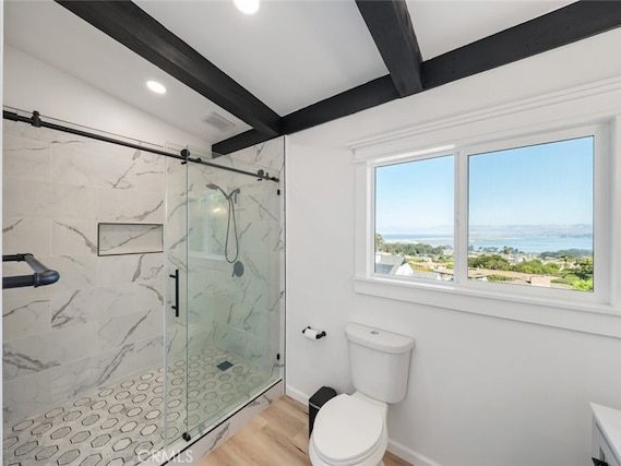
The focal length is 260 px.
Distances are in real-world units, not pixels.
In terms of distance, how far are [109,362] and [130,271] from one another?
31.0 inches

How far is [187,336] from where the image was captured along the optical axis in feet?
5.49

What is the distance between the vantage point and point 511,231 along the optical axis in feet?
4.72

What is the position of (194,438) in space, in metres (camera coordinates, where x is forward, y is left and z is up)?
(1.53, 0.72, -1.26)

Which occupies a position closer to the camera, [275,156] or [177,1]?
[177,1]

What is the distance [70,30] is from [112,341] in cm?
228

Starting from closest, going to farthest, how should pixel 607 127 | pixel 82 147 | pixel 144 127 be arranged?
1. pixel 607 127
2. pixel 82 147
3. pixel 144 127

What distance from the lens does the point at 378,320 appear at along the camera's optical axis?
5.57 ft

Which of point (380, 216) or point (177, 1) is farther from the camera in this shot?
point (380, 216)

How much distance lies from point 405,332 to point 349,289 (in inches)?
17.0

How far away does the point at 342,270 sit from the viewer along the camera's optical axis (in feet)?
6.13

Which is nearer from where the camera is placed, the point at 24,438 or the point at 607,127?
the point at 607,127

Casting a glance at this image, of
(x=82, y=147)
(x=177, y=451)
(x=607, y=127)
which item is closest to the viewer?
(x=607, y=127)

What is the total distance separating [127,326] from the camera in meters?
2.21

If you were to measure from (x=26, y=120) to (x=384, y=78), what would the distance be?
223cm

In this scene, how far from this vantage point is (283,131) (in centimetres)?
217

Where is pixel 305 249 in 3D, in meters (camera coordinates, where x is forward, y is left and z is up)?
(2.06, 0.05, -0.13)

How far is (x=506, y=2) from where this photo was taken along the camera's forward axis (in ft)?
3.92

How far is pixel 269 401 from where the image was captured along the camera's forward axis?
2.02 meters

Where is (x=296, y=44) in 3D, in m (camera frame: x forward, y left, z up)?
(1.45, 0.09, 1.07)

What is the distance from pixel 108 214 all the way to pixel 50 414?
1.53m

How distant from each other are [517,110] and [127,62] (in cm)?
236

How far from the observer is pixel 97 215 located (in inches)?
79.8
